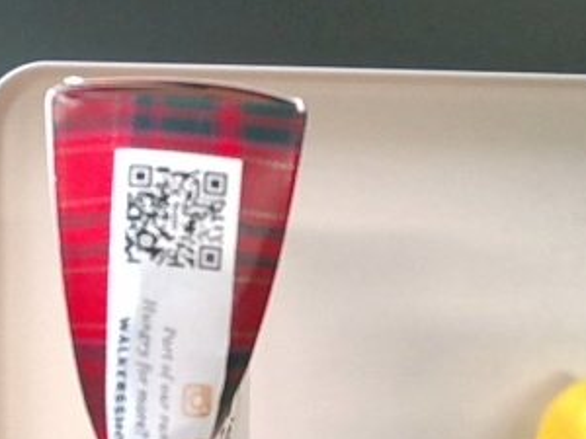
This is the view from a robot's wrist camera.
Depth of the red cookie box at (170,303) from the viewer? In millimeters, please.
The red cookie box at (170,303) sits about 113mm away.
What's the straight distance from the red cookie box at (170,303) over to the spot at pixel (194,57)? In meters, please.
~0.297m
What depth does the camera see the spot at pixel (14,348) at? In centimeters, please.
37.6cm, roughly.
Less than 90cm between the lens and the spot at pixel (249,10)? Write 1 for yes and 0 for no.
1
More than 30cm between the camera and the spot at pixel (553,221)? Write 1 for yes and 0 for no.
1
